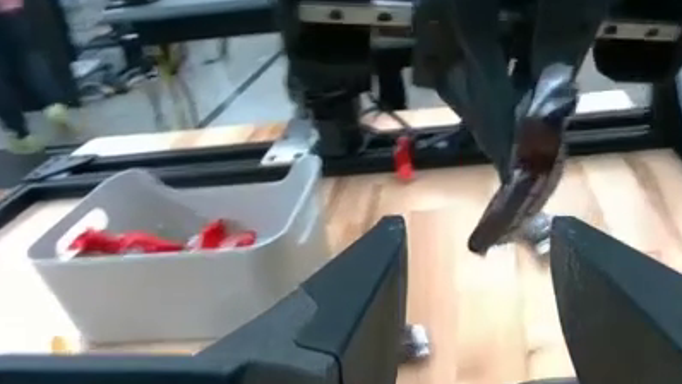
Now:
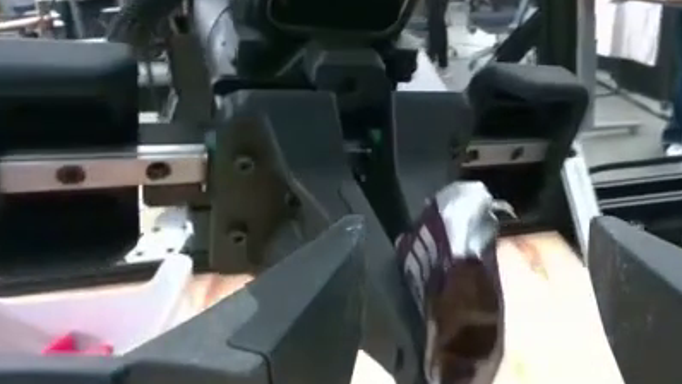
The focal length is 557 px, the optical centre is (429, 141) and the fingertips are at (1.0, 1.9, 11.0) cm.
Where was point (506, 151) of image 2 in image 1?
[642, 30]
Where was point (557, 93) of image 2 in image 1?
out of view
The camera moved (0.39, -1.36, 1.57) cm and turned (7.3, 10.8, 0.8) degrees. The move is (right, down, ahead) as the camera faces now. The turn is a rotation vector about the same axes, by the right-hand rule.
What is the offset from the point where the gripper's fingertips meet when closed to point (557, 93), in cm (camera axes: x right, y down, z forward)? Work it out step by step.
Match in image 1: out of view, so can't triangulate
Depth ≈ 19.3 cm
Right of the camera = (x − centre x) × depth / focal length = (557 − 429) × 19.3 / 557 = 4.4 cm
Down from the camera = (y − centre y) × depth / focal length = (93 − 141) × 19.3 / 557 = -1.7 cm
Offset = (right, down, depth) − fingertips = (4.4, -1.7, 19.3) − (1.0, 1.9, 11.0) = (3.4, -3.6, 8.3) cm
If I closed now, would that point be between the fingertips? no
